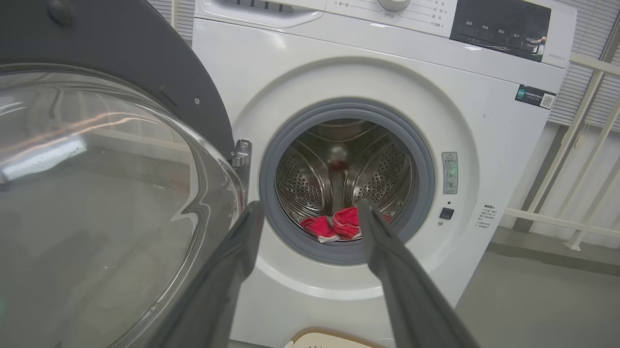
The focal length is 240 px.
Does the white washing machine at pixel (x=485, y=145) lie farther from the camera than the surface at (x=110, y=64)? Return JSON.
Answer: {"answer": true}
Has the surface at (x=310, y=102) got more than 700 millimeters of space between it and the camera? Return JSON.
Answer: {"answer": false}
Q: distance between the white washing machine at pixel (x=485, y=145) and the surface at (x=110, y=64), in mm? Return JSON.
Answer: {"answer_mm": 503}
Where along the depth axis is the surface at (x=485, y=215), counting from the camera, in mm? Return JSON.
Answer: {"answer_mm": 424}
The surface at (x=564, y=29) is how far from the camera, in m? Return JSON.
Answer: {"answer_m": 0.33}
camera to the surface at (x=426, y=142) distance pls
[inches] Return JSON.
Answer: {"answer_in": 16}
